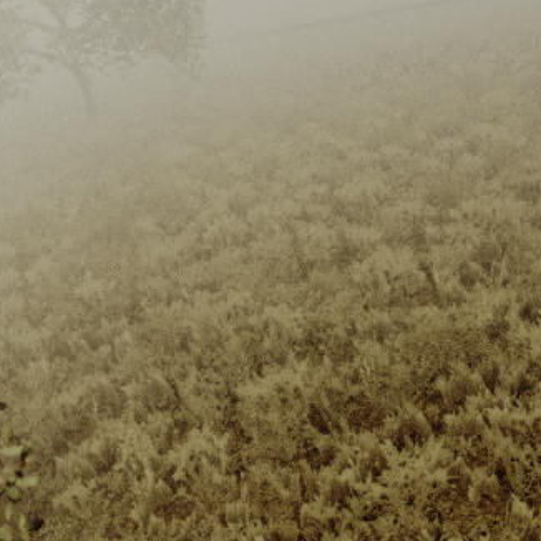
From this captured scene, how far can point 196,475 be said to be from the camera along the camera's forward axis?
4.52 metres

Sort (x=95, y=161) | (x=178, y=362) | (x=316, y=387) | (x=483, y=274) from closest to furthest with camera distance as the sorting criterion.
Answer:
(x=316, y=387), (x=178, y=362), (x=483, y=274), (x=95, y=161)

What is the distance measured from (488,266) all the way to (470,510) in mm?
3548

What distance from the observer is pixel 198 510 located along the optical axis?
4.53m

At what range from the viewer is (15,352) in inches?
254

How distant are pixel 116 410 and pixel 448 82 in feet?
41.6

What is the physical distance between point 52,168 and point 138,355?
10.0 m

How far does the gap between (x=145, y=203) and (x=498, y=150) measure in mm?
6778

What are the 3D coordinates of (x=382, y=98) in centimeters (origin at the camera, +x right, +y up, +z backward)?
(292, 457, -1395)

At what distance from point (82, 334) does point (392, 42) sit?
19968 mm

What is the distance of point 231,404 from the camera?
5372mm

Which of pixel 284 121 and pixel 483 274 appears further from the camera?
pixel 284 121

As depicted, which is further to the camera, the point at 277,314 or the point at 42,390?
the point at 277,314

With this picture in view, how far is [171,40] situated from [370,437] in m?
14.6

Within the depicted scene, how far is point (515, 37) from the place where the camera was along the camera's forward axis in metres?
17.7

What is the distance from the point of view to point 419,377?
4985mm

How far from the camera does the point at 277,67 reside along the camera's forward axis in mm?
21919

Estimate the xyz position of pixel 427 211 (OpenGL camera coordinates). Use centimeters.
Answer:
(231, 91, -811)

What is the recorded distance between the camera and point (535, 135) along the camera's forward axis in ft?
33.0

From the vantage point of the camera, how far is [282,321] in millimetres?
5708

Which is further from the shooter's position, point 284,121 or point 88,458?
point 284,121

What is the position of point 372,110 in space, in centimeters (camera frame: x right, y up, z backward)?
(261, 418, -1367)

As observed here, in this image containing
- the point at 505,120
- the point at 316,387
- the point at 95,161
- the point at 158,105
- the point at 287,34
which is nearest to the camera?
the point at 316,387
